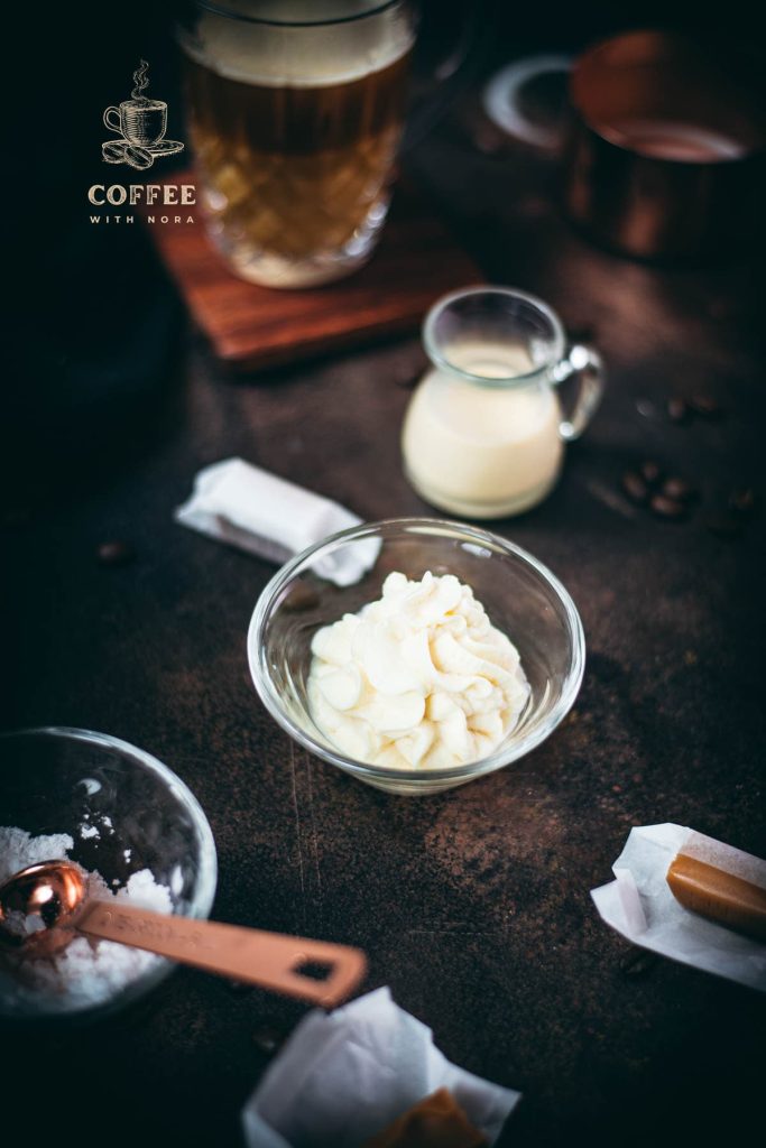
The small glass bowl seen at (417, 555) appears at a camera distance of 459 mm.
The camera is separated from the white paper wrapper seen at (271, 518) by 478 mm.
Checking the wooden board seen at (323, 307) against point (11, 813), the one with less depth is point (11, 813).
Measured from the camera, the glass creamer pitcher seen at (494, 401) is 480 mm away.
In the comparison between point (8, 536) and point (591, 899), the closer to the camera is point (591, 899).
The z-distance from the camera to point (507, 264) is 584 mm.
